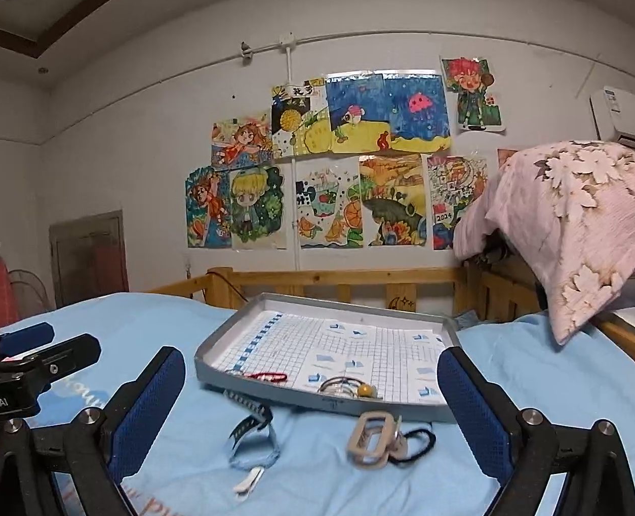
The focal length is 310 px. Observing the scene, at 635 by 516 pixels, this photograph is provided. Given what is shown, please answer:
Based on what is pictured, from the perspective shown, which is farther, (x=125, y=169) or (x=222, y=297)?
(x=125, y=169)

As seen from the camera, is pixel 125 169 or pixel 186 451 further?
pixel 125 169

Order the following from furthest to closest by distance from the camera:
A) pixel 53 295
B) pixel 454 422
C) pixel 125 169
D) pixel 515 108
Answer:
1. pixel 53 295
2. pixel 125 169
3. pixel 515 108
4. pixel 454 422

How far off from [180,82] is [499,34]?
162.7cm

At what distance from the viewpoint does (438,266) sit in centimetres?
117.8

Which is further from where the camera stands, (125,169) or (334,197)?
(125,169)

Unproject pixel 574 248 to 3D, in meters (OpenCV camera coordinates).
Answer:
(0.404, -0.017, 0.366)

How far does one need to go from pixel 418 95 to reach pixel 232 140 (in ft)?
2.747

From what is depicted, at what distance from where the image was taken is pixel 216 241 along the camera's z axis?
1.369m

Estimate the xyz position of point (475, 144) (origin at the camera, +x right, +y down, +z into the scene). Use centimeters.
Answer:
(64.7, -46.5, 109.8)

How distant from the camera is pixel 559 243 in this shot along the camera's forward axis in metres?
0.403

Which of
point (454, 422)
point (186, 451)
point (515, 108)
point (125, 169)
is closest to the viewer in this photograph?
point (186, 451)

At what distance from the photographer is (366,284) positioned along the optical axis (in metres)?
1.190

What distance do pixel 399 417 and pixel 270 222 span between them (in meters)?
1.107

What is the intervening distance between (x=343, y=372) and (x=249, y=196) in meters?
1.059

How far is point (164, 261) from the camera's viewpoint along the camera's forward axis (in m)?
1.447

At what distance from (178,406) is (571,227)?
631 millimetres

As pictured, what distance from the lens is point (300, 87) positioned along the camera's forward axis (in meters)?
1.224

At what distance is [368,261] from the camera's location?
4.059 ft

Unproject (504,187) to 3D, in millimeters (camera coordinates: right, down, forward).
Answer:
(415, -157, 593)

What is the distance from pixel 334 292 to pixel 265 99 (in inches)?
35.51

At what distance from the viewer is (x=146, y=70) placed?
4.560ft

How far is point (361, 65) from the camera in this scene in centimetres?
116.0
